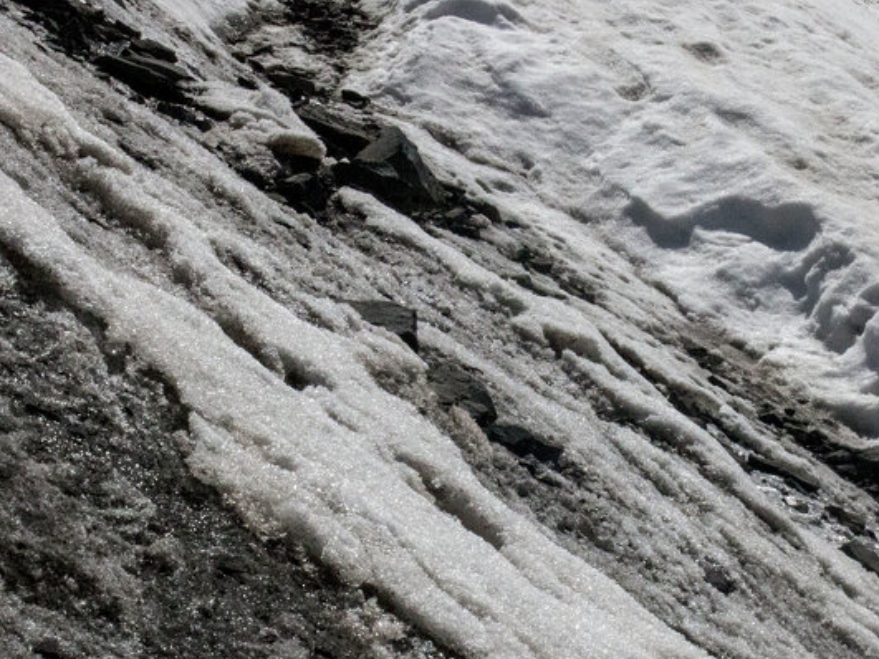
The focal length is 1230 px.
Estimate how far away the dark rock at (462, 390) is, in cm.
479.7
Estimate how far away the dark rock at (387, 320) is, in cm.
490.6
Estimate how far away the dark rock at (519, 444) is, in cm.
480.1
